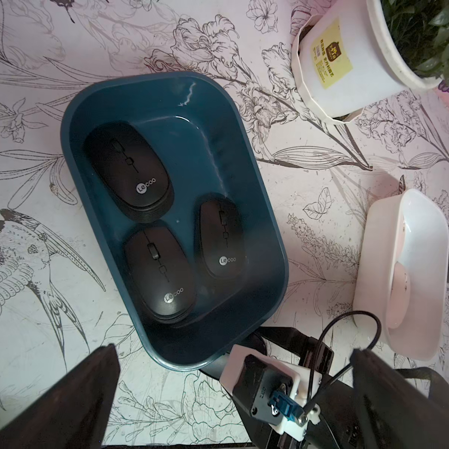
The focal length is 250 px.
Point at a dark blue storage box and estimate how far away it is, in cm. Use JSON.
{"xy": [199, 156], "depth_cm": 30.7}
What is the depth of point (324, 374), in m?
0.248
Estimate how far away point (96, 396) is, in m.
0.081
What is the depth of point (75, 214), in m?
0.245
